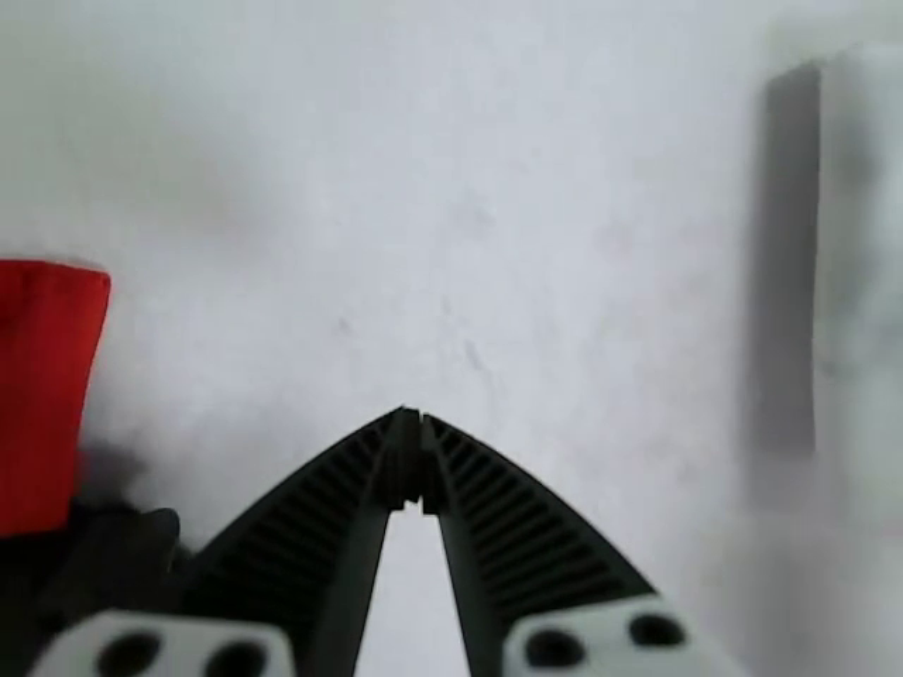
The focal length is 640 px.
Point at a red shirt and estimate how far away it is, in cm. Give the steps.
Position in the image: (43, 382)
Endpoints: (55, 263), (55, 528)
Span in the image = 528 - 263 = 265 px
Real span ≈ 7.4 cm
Distance from the camera = focal length * real span / span in the image = 640 * 7.4 / 265 = 17.9 cm
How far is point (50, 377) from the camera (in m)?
0.168
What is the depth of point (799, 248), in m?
0.170
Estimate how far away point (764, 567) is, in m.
0.214
